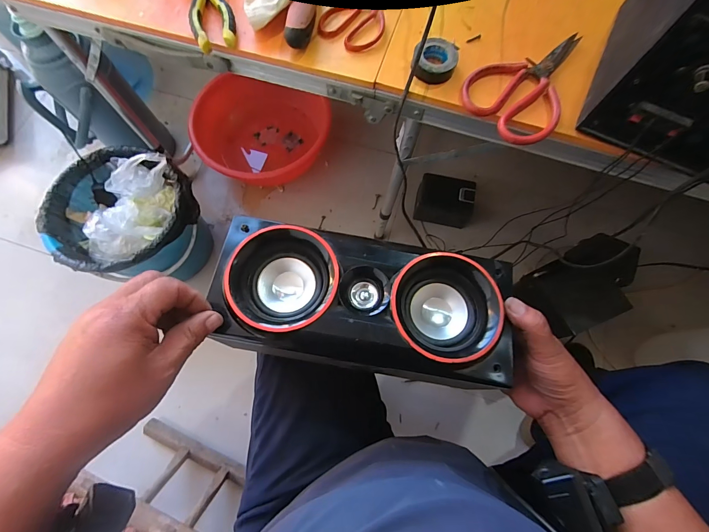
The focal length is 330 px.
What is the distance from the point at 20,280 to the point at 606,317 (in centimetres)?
135.9

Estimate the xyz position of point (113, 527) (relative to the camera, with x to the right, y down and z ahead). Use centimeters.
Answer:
(-17.0, 18.5, 23.4)

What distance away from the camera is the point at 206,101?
0.91m

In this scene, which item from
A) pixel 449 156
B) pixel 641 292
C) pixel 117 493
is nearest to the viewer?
pixel 117 493

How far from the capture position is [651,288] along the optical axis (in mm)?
935

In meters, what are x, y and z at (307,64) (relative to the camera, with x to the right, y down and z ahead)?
(-0.059, -0.250, 0.412)

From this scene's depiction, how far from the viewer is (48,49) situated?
643mm

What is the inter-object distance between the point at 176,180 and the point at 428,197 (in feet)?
1.97

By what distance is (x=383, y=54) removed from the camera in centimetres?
41.2

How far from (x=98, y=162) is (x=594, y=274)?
3.248 feet

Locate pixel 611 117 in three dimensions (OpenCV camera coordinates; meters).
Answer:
(0.270, -0.156, 0.348)

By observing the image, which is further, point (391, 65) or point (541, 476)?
point (391, 65)

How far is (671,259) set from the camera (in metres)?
0.96

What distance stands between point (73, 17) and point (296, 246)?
465 millimetres

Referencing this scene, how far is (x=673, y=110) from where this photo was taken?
12.46 inches

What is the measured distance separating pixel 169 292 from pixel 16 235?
3.317 ft

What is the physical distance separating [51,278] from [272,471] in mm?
962

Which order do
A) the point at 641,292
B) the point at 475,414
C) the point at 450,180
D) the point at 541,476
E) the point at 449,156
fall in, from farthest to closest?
the point at 641,292 → the point at 450,180 → the point at 475,414 → the point at 449,156 → the point at 541,476

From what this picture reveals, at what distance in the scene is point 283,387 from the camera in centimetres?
38.4

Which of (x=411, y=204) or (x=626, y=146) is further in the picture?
(x=411, y=204)

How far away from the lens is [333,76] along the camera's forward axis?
0.41 meters

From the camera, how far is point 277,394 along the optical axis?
38.4 cm

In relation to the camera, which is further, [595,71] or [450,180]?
[450,180]
